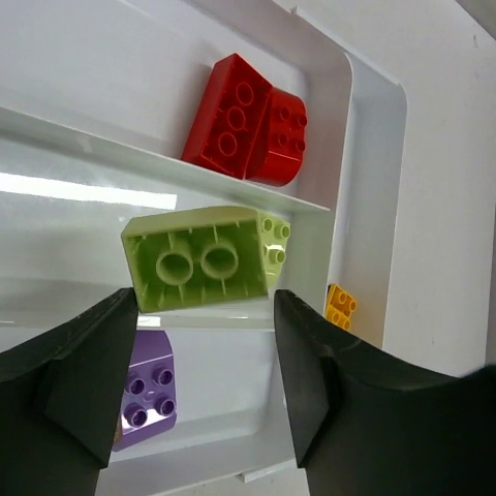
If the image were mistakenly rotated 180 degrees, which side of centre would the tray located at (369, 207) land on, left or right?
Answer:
left
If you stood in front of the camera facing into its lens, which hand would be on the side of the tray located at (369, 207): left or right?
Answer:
left
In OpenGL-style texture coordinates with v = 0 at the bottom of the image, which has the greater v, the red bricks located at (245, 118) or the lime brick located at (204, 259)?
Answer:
the red bricks
